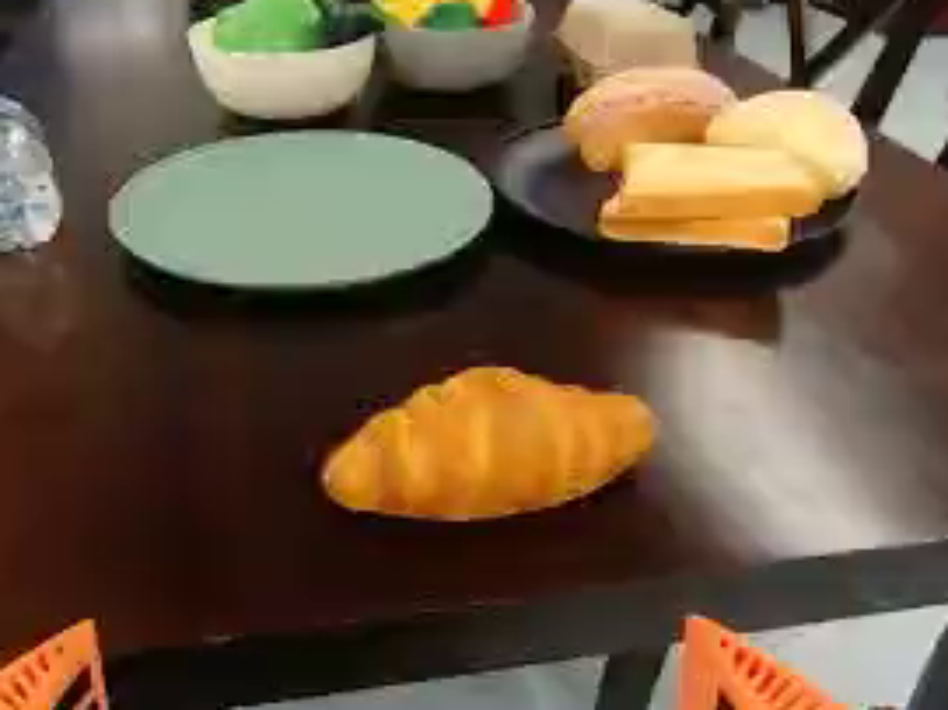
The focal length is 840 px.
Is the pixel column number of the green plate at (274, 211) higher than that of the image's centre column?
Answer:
no
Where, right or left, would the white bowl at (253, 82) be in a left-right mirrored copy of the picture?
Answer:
right
